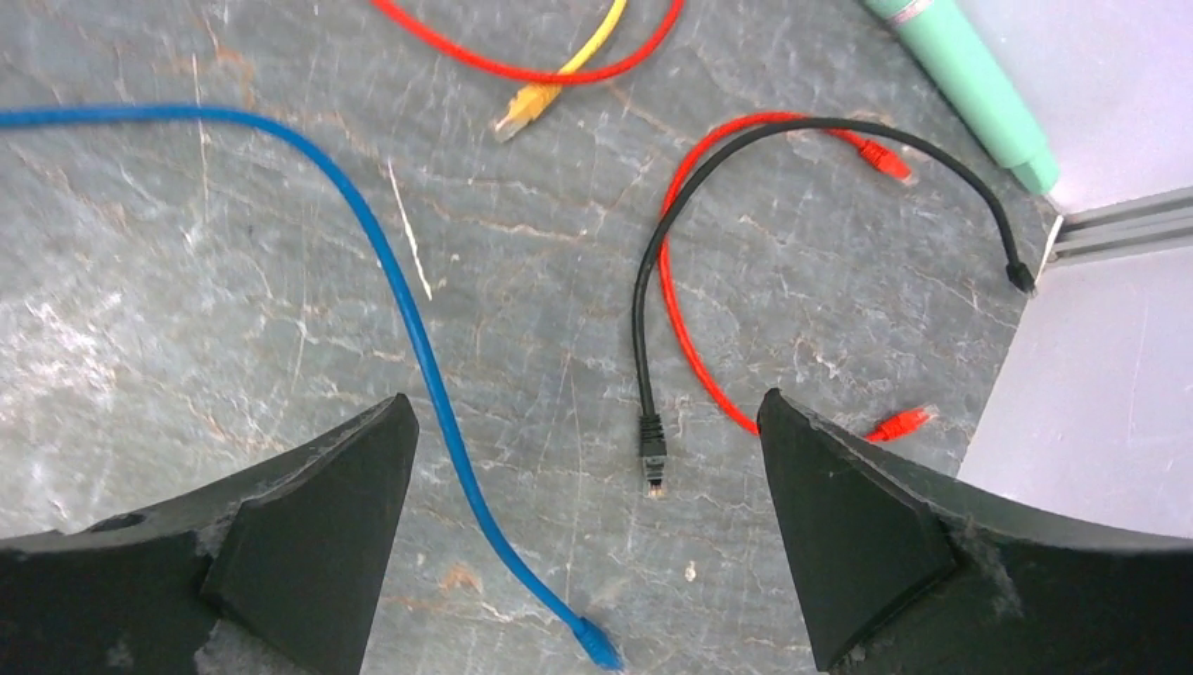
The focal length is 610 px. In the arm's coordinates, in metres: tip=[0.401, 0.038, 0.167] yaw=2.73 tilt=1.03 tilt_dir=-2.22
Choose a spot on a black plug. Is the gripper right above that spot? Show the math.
Black plug: at (652, 443)
Going straight down, the gripper lands at: (470, 403)
Gap right in the image ≈ 0.091 m
Gap up in the image ≈ -0.020 m
Image right, in the arm's axes = (cos(yaw), sin(yaw)) = (cos(2.73), sin(2.73)) = (-0.916, 0.400)
Image up, in the arm's axes = (-sin(yaw), cos(yaw)) = (-0.400, -0.916)
Move = gap right * image right + gap up * image up = 0.091 * (-0.916, 0.400) + (-0.020) * (-0.400, -0.916) = (-0.075, 0.055) m
Target = tip + move = (0.401, 0.038) + (-0.075, 0.055) = (0.326, 0.093) m
Distance to move = sqrt((-0.075)^2 + 0.055^2) = 0.093 m
Lined up (within 0.02 m)? 0.093 >= 0.02, so no
